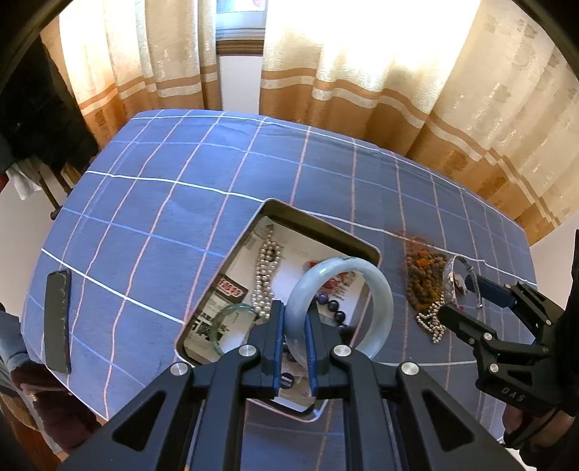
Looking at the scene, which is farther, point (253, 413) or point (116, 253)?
point (116, 253)

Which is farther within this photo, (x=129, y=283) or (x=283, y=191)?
(x=283, y=191)

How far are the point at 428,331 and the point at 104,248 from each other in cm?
47.3

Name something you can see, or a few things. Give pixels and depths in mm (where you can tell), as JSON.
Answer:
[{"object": "open tin box", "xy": [318, 226], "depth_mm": 260}, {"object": "dark flat bar", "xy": [58, 321]}]

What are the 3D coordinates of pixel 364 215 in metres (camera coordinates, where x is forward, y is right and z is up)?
(0.316, 0.107, 0.050)

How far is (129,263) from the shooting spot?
237mm

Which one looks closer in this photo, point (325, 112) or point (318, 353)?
point (318, 353)

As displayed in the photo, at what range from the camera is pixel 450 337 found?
24.8 cm

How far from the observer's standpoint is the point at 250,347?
2.99 inches

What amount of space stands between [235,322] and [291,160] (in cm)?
25.9

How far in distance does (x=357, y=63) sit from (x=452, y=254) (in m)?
0.57

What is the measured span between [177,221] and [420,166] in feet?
1.52

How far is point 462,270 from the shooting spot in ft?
0.98

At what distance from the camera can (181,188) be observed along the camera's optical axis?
294mm

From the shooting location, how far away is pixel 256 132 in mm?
361

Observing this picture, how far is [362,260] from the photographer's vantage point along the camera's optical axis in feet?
0.41

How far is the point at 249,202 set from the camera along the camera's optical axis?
29.8cm

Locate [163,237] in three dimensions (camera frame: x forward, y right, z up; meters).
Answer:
(0.259, -0.169, 0.016)
